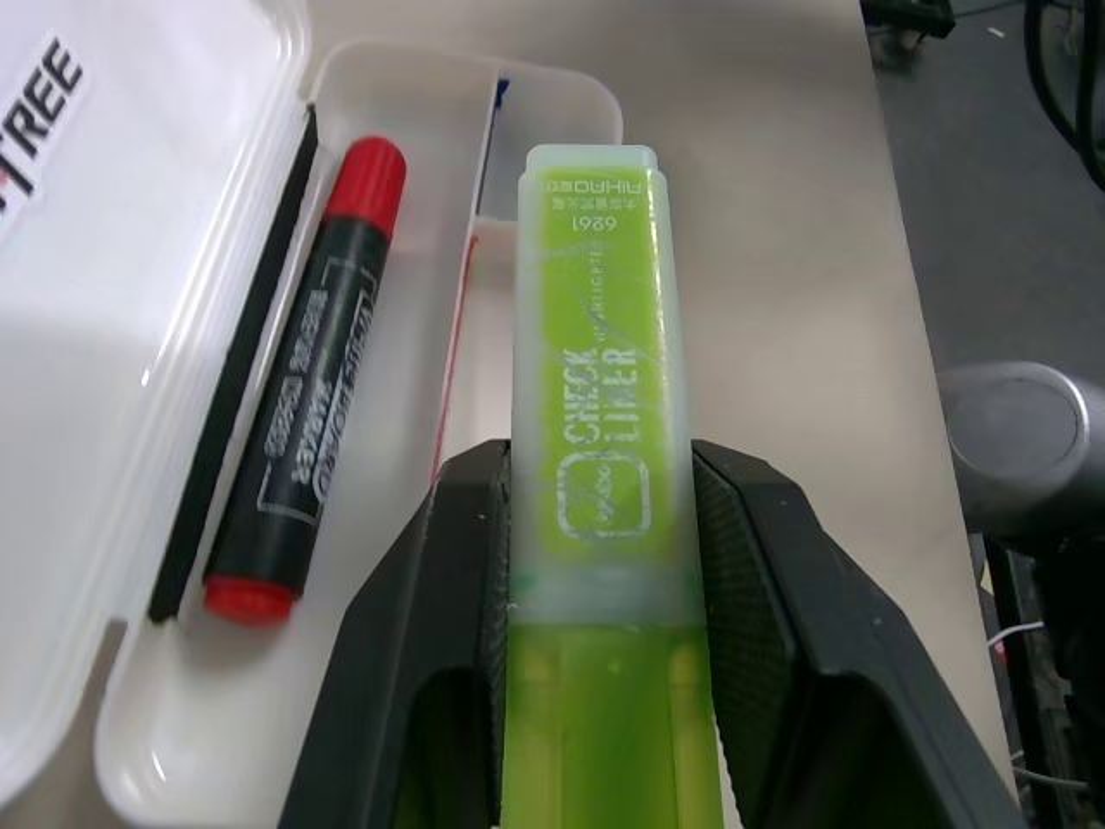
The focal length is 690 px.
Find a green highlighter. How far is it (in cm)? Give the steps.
Position in the image: (596, 434)
Edges: (513, 487), (693, 487)
Size in pixels = 693 - 513 = 180 px
True size ~ 2.3 cm
Distance from the camera = focal length * true size / size in pixels = 690 * 2.3 / 180 = 8.8 cm
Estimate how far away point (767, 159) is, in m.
0.215
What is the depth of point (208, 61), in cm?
15.7
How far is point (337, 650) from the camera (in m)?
0.061
